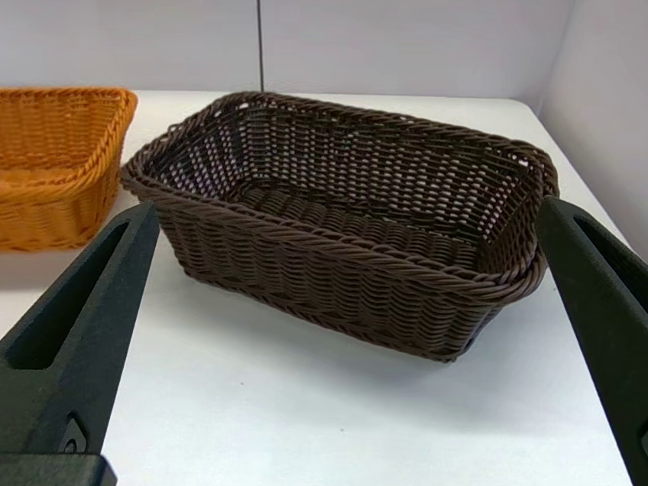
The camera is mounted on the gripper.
### Give me the depth of the spot at pixel (194, 345).
A: 47.3 centimetres B: 70.5 centimetres C: 105.2 centimetres D: 31.7 centimetres
D: 31.7 centimetres

### Determine the distance from the spot at pixel (487, 108) to the spot at pixel (530, 30).
A: 9.7 centimetres B: 5.6 centimetres C: 16.7 centimetres
A: 9.7 centimetres

### Estimate, in the real 3D scene, the distance from the spot at pixel (218, 260) to the spot at pixel (250, 380).
A: 4.3 centimetres B: 8.0 centimetres
B: 8.0 centimetres

### By how much does the camera's distance to the spot at pixel (487, 108) exceed its distance to the spot at pixel (218, 260)?
A: 60.8 centimetres B: 42.2 centimetres C: 29.2 centimetres
C: 29.2 centimetres

### farther from camera: the spot at pixel (250, 380) than the spot at pixel (490, 302)?
A: No B: Yes
B: Yes

### How far would I have to move to get from the spot at pixel (555, 416) to the spot at pixel (490, 302) in a straight line?
A: 1.0 centimetres B: 4.6 centimetres C: 9.8 centimetres D: 2.2 centimetres
C: 9.8 centimetres

### Work out how far the spot at pixel (555, 416) is from the camera's viewpoint.
A: 28.9 centimetres B: 11.4 centimetres C: 18.2 centimetres
A: 28.9 centimetres

### The spot at pixel (530, 30) is less than 90 centimetres from camera, true?
A: No B: Yes
B: Yes

